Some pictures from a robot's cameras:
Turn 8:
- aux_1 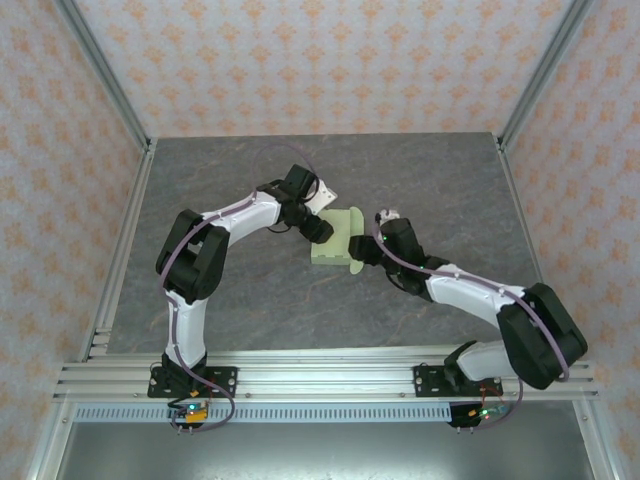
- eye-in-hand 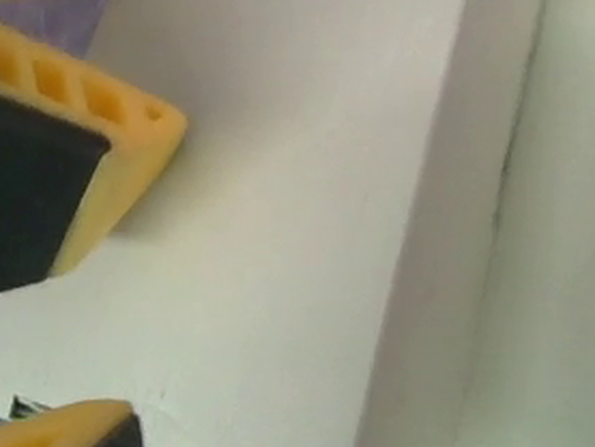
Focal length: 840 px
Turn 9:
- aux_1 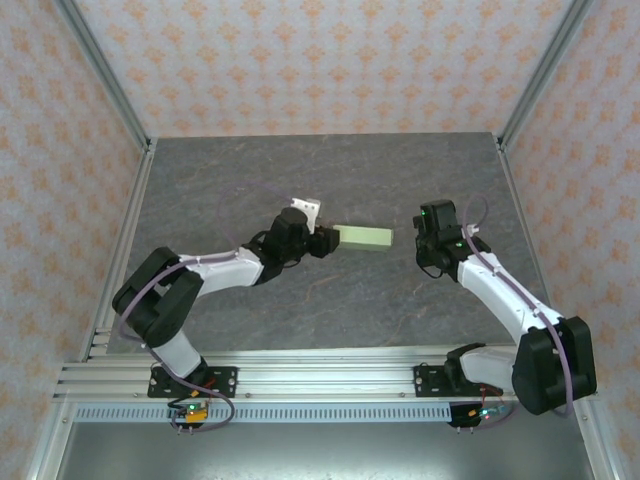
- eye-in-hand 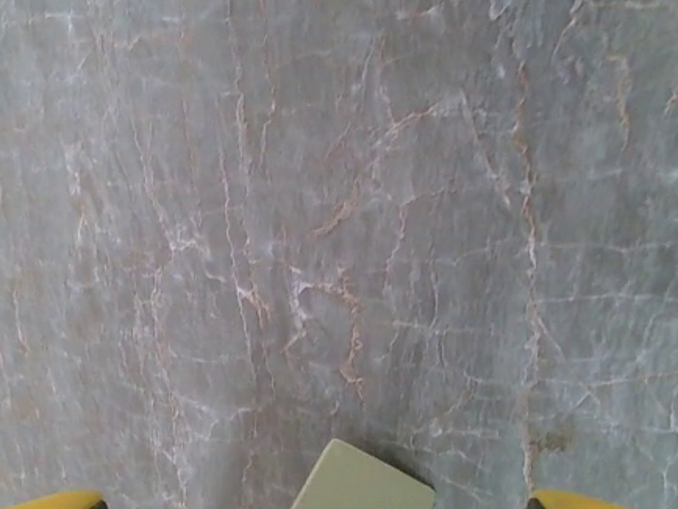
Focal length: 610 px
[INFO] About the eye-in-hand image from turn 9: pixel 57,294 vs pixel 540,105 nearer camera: pixel 540,105
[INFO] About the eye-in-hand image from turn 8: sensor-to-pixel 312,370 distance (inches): 6.3
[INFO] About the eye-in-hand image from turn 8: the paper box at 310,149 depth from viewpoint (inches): 6.8
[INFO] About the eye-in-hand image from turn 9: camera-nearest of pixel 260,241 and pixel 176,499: pixel 260,241
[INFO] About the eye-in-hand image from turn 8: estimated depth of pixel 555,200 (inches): 7.1
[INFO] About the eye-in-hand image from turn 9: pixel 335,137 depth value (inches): 8.3
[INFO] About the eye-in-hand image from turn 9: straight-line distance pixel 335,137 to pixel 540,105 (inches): 2.7
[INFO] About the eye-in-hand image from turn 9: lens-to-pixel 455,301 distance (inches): 7.6
